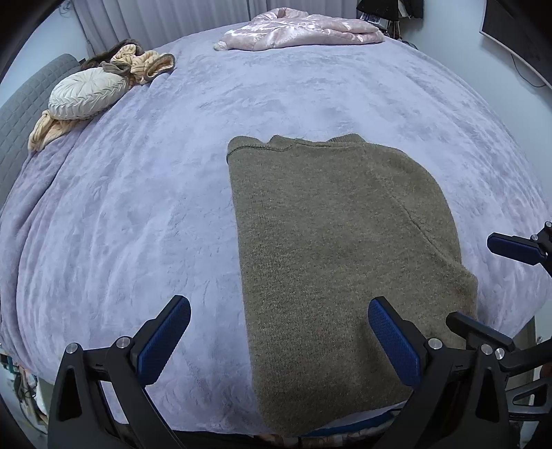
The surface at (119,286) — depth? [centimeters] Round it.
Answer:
19 centimetres
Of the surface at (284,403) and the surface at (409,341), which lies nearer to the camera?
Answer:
the surface at (409,341)
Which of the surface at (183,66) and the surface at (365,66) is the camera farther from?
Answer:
the surface at (183,66)
